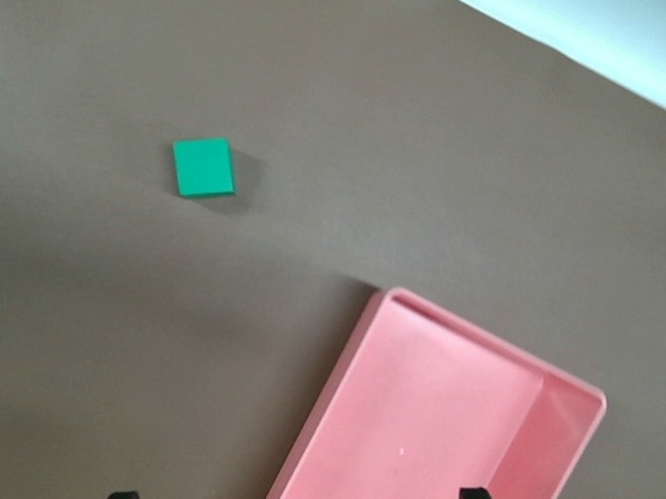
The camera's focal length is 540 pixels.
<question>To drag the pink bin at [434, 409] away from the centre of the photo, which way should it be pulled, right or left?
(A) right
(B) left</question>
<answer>A</answer>
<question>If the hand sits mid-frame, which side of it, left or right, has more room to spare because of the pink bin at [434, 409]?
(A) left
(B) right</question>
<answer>A</answer>
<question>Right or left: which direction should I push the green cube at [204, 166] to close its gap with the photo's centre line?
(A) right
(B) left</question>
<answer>A</answer>
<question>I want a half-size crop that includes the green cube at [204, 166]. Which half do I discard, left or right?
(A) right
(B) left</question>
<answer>A</answer>
